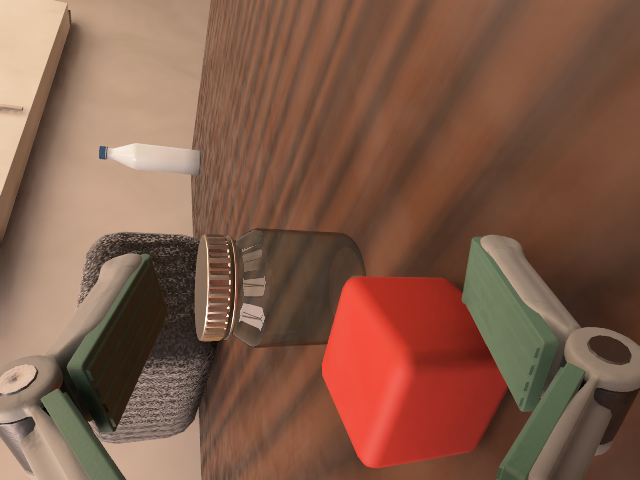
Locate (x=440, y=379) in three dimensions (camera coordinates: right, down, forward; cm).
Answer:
(3.6, 4.2, 12.9)

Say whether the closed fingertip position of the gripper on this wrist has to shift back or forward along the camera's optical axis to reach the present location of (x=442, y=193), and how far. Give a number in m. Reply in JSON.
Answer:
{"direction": "forward", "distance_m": 0.051}

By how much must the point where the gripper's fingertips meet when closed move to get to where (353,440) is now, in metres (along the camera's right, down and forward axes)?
(0.014, 0.057, 0.011)

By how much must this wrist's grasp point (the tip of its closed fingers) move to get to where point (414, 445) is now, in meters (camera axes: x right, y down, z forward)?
(0.033, 0.057, 0.006)

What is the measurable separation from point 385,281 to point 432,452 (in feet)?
0.199

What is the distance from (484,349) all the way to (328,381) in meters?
0.063

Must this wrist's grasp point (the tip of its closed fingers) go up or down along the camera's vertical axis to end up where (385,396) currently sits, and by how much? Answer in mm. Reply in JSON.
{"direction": "down", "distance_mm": 36}

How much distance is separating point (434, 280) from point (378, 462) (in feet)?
0.229

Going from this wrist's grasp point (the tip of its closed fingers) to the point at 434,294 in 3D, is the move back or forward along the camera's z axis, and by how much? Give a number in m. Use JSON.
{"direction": "forward", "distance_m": 0.024}

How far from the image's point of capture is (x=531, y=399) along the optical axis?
0.334 feet

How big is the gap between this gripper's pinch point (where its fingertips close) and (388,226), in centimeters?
10.2

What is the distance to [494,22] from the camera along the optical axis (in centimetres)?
16.3

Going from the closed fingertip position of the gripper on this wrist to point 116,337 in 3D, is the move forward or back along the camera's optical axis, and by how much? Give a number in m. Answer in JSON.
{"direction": "back", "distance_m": 0.030}

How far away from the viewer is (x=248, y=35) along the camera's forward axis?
60.6 centimetres

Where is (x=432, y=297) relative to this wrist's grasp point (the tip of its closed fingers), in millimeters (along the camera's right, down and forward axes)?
(44, 10, 22)

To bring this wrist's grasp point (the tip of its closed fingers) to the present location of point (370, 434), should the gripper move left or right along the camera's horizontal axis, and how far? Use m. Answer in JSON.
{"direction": "right", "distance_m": 0.018}

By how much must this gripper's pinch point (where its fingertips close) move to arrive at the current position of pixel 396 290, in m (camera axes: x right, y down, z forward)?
(0.030, 0.007, 0.021)

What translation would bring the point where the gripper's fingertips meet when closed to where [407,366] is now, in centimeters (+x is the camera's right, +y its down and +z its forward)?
(2.8, 2.5, -1.2)

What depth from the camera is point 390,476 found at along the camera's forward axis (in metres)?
0.216

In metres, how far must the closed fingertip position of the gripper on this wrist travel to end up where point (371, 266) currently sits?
0.112
